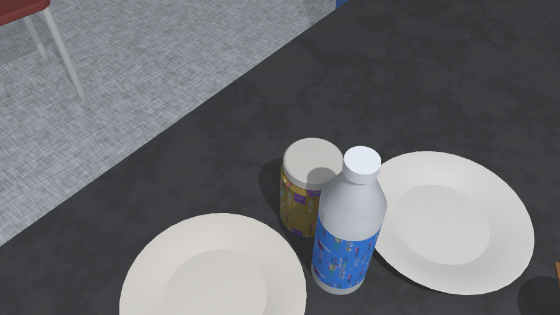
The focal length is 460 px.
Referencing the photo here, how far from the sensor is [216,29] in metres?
2.249

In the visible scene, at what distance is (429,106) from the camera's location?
0.684 meters

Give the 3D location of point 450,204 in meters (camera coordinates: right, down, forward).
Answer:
(0.211, 0.058, 0.564)

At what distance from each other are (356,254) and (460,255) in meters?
0.165

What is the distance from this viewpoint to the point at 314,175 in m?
0.461

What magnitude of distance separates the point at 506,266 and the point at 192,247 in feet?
1.143

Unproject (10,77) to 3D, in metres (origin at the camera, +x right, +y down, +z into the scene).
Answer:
(-1.186, -0.353, 2.001)

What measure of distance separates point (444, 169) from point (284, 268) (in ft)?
0.822

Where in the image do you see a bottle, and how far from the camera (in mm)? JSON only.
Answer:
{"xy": [349, 222], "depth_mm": 388}

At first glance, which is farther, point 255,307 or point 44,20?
point 44,20

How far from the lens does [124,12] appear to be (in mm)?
2337

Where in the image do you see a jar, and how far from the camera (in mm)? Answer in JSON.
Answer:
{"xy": [306, 182], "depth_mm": 457}

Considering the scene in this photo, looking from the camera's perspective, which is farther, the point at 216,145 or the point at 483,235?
the point at 216,145

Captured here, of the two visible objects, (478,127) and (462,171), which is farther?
(478,127)

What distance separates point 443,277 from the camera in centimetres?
49.1

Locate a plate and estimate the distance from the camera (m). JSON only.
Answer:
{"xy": [452, 224], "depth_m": 0.545}

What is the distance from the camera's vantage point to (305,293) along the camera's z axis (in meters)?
0.474

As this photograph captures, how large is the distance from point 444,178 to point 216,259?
1.001 feet

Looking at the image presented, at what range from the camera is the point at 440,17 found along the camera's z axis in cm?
84.1

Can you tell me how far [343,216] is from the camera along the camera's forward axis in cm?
38.7
